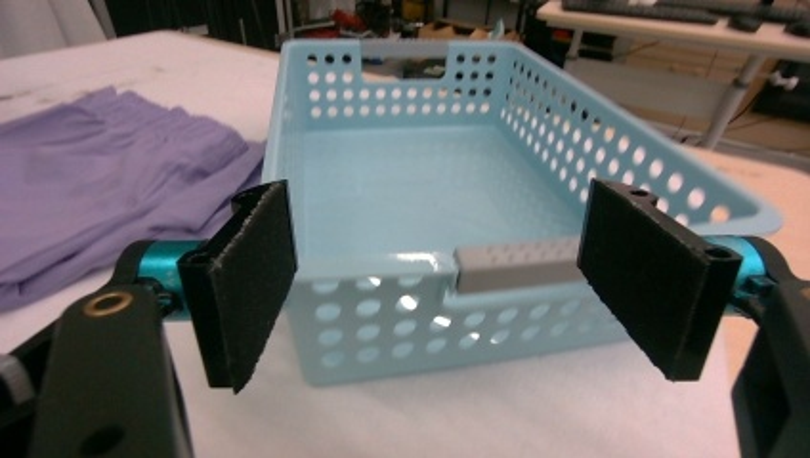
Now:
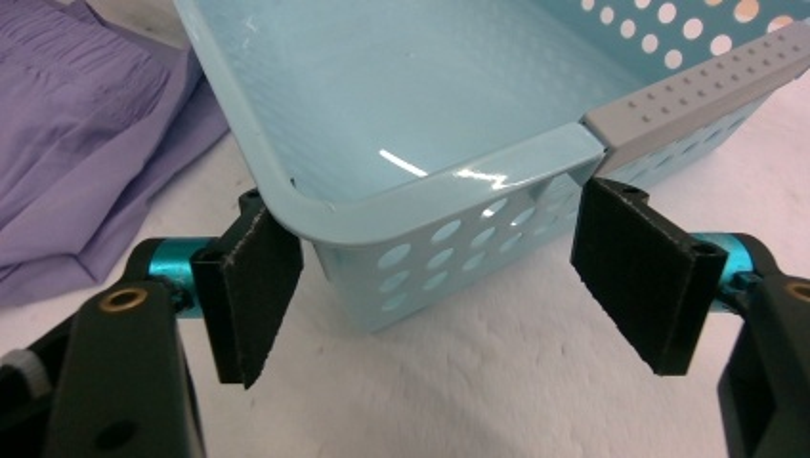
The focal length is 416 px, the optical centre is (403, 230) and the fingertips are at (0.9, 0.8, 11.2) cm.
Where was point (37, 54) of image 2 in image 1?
[158, 129]
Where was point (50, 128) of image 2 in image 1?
[177, 164]
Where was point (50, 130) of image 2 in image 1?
[177, 165]
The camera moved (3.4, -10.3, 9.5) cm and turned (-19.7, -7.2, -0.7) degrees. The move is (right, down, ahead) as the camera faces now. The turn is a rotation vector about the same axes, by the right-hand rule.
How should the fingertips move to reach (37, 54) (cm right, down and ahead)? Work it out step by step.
Match in image 1: (158, 129)
Lens distortion: small
With the camera's turn undone = (158, 129) rotated by (19.7, 7.2, 0.7) degrees = (195, -33)
Shift in x = 195 - 37 = 158 px
Pixels from centre = 195 - 403 = -208 px
Depth = (focal length × move right - pixels from centre × move ahead) / shift = (416 × 3.4 - (-208) × 9.5) / 158 = (1414.4 - (-1976)) / 158 = 3390.4 / 158 = 21.5 cm
Right of the camera ≈ -19.1 cm
Down from the camera ≈ -9.2 cm
From the fingertips = (right, down, depth) - fingertips = (-19.1, -9.2, 21.5) - (0.9, 0.8, 11.2) = (-20.0, -10.0, 10.3) cm
Between the fingers? no
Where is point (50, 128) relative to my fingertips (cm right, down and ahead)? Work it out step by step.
Match in image 1: (177, 164)
Lens distortion: small
With the camera's turn undone = (177, 164) rotated by (19.7, 7.2, 0.7) degrees = (220, 9)
Shift in x = 220 - 50 = 170 px
Pixels from centre = 220 - 403 = -183 px
Depth = (focal length × move right - pixels from centre × move ahead) / shift = (416 × 3.4 - (-183) × 9.5) / 170 = (1414.4 - (-1738.5)) / 170 = 3152.9 / 170 = 18.5 cm
Right of the camera ≈ -15.9 cm
Down from the camera ≈ -4.6 cm
From the fingertips = (right, down, depth) - fingertips = (-15.9, -4.6, 18.5) - (0.9, 0.8, 11.2) = (-16.8, -5.4, 7.3) cm
Between the fingers? no
